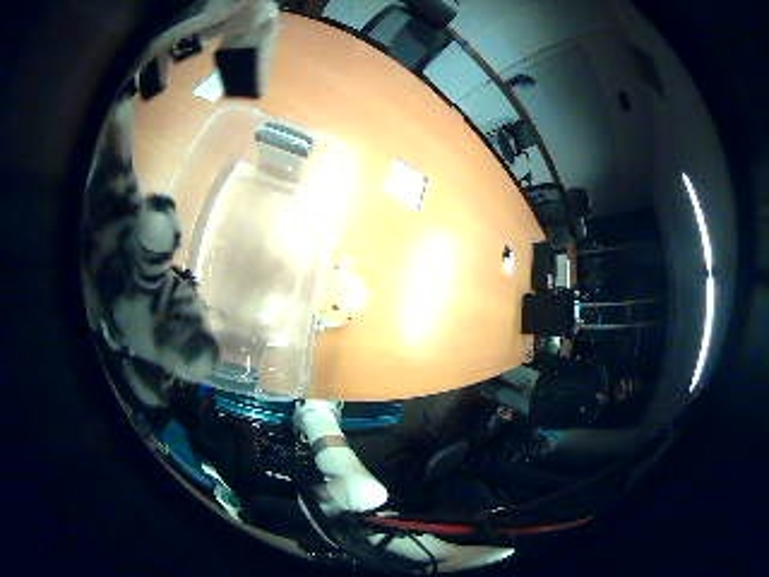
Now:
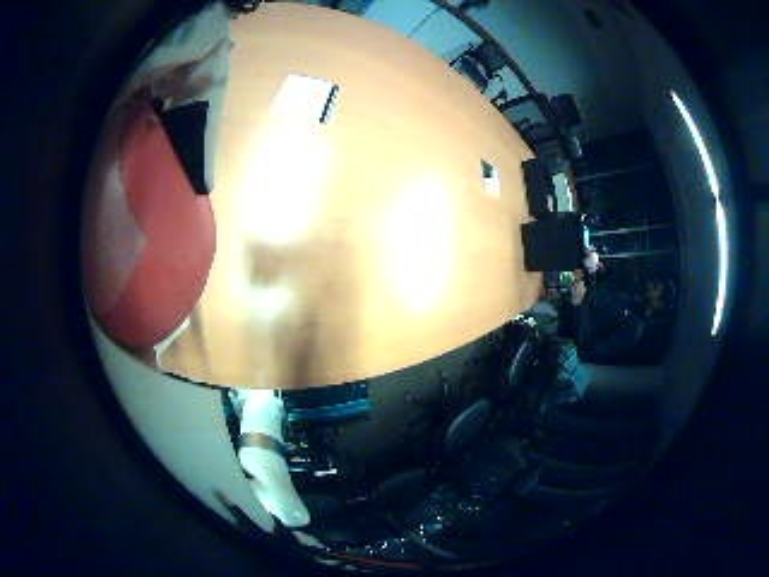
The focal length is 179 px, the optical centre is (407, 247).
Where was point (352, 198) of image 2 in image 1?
[426, 272]
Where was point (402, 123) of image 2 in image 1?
[460, 217]
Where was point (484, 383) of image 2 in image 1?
[463, 431]
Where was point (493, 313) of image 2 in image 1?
[493, 364]
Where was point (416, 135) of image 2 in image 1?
[467, 227]
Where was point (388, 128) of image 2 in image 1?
[452, 221]
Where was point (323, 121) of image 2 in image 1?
[416, 210]
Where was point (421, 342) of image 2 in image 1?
[443, 377]
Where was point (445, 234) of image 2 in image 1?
[473, 302]
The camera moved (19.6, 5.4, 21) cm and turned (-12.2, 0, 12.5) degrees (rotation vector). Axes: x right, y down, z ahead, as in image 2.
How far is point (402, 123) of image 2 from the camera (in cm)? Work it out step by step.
Same point in image 1: (460, 217)
Lens distortion: too large to triangulate
Estimated depth ≈ 49.5 cm
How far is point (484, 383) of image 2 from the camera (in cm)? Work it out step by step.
Same point in image 1: (463, 431)
Lens distortion: too large to triangulate
Estimated depth ≈ 194.8 cm
